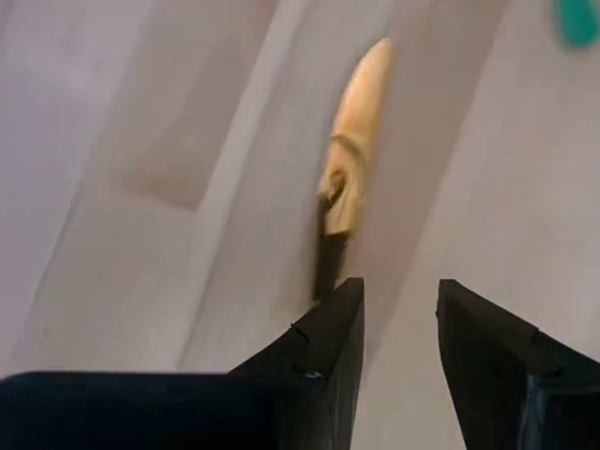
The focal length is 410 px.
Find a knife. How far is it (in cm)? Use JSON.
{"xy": [353, 135], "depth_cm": 18.2}
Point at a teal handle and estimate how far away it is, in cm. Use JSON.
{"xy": [579, 16], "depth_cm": 19.3}
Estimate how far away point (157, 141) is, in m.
0.173
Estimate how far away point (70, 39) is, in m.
0.168
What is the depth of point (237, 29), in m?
0.176
